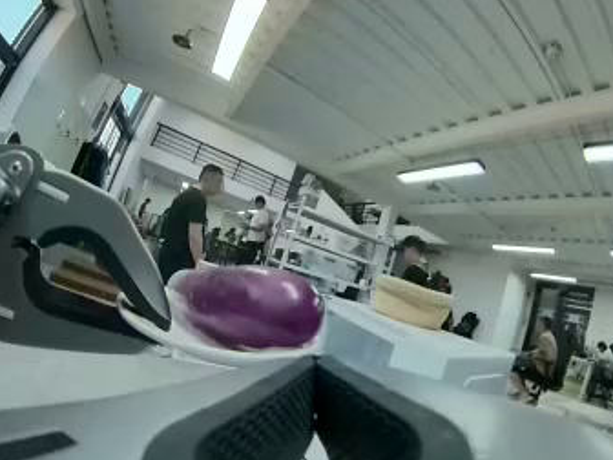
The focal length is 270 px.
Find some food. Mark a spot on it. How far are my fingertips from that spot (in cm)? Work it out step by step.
Where the fingertips would meet: at (301, 348), depth ≈ 10.7 cm
Food: at (241, 307), depth ≈ 12.5 cm
Forward = object depth - fingertip depth = 12.5 - 10.7 = 1.8 cm
Right of the fingertips ≈ -2.9 cm
Down from the fingertips ≈ -1.1 cm
Total distance = √(forward² + right² + down²) = √(1.8² + (-2.9)² + (-1.1)²) = 3.6 cm
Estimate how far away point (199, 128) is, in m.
4.437
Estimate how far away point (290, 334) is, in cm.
12.0
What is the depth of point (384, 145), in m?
3.216
